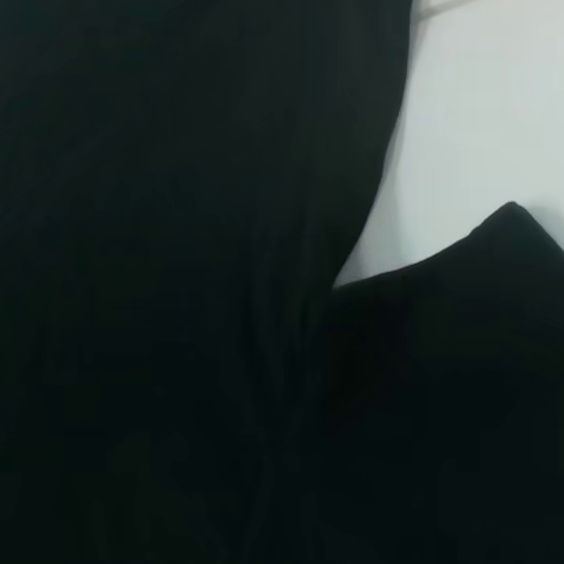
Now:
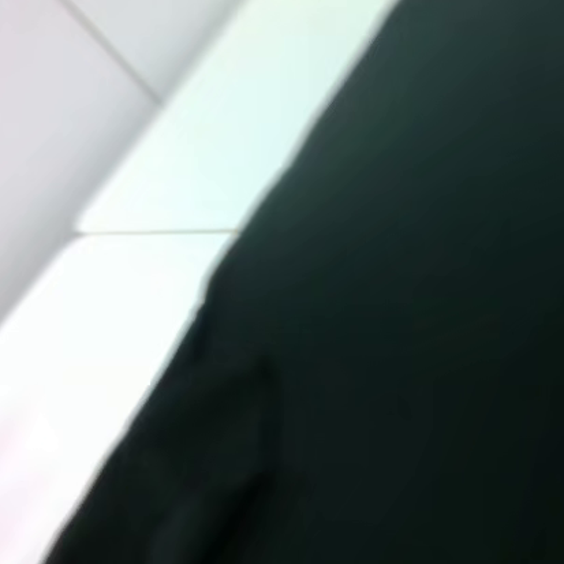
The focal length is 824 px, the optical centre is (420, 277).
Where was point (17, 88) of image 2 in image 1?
out of view
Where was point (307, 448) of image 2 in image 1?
out of view
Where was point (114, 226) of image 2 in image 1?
out of view
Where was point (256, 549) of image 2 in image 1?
out of view
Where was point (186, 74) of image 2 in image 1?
out of view
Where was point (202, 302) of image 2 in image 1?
out of view
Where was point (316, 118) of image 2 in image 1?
out of view
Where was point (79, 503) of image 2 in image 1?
out of view
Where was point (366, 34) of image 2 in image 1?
out of view
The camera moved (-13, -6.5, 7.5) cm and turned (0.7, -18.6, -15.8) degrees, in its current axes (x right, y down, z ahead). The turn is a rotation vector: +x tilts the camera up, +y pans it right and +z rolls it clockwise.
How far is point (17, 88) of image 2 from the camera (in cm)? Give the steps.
In image 1: out of view, so can't triangulate
Depth by eye ≈ 77.7 cm
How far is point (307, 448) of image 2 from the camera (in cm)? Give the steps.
In image 1: out of view, so can't triangulate
Depth by eye ≈ 41.7 cm
